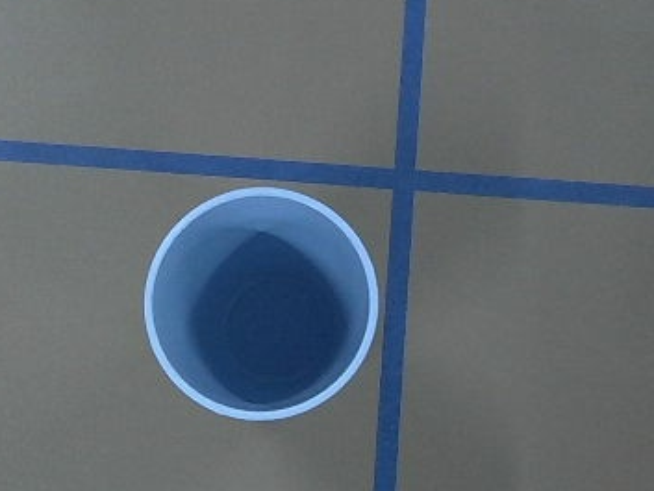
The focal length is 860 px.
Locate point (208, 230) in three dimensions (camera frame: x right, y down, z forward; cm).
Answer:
(-4.3, -0.5, 30.9)

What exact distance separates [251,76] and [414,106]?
0.078 m

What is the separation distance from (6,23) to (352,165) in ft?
0.592

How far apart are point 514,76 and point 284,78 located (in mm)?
108

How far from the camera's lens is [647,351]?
1.286ft

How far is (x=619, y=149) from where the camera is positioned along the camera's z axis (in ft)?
1.339

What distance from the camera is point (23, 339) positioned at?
1.281ft

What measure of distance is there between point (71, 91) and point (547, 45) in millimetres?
227

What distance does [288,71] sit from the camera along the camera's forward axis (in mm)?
413

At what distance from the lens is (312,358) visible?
0.388 meters

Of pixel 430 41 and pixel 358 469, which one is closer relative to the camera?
pixel 358 469

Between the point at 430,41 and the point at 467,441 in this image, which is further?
the point at 430,41

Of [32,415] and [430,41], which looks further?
[430,41]

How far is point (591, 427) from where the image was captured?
0.386 meters

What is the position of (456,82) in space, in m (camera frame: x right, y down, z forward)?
(0.061, -0.077, 0.413)

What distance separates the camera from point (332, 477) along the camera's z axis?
381 millimetres

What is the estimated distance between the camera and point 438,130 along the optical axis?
40.9 cm

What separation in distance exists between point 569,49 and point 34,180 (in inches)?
10.23

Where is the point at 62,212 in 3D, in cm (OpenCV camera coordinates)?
(-12.4, -1.6, 40.1)

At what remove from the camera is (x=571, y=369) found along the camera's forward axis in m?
0.390

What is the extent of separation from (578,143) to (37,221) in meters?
0.255
